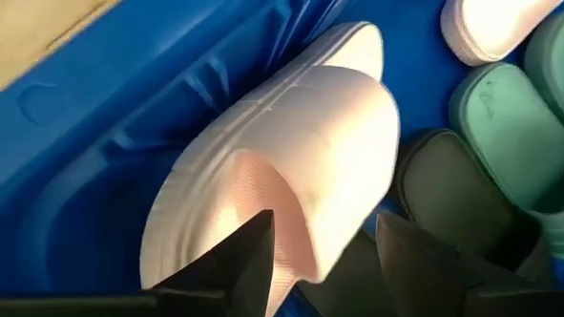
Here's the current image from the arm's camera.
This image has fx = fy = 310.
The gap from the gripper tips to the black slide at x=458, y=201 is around 223 millimetres.
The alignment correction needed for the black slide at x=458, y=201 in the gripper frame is 133 millimetres to the right and 73 millimetres down.
